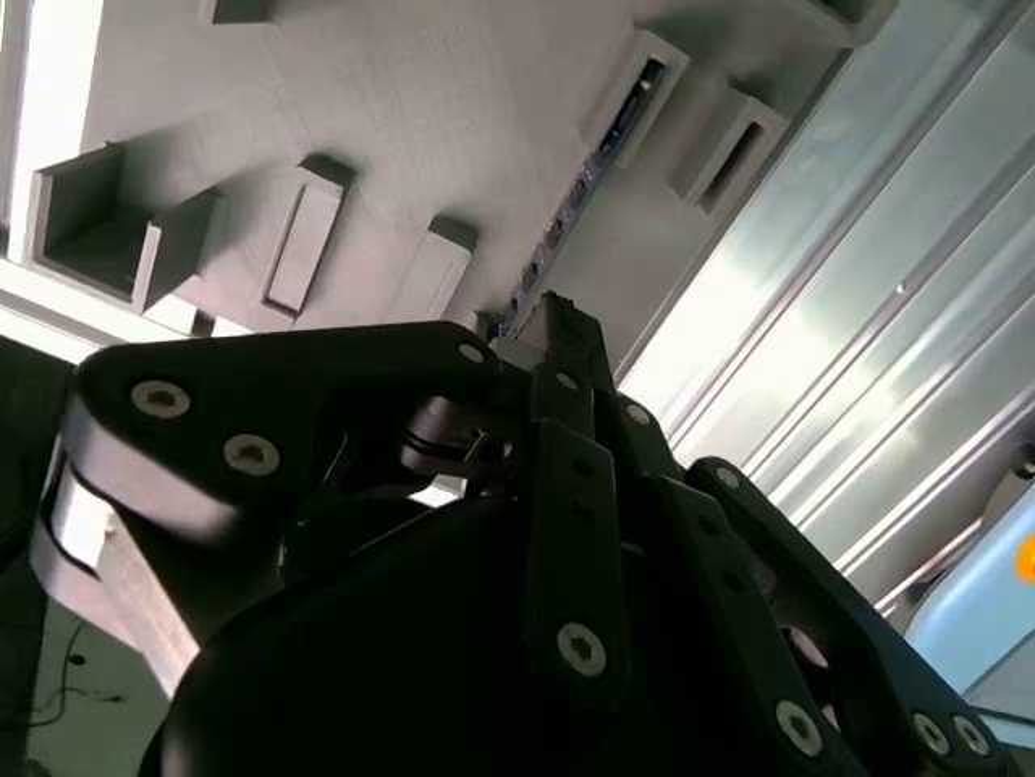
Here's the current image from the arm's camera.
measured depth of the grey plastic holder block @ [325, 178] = 21 cm
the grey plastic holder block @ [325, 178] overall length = 6 cm
